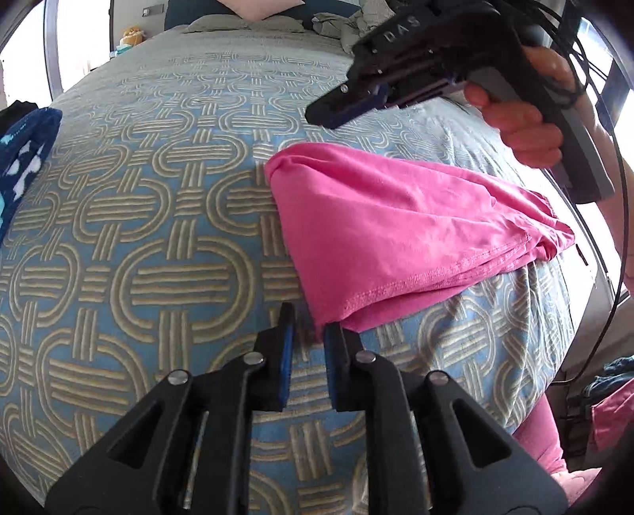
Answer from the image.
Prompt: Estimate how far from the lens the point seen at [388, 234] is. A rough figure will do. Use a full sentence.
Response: The point seen at [388, 234] has a depth from the camera of 14 cm.

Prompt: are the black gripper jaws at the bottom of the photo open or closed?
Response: the jaws are open, with a gap between the two tips.

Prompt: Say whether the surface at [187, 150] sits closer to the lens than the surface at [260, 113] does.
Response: yes

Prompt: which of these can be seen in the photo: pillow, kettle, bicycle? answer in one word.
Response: pillow

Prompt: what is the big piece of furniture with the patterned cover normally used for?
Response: it's a bed, so it's normally used for sleeping or resting.

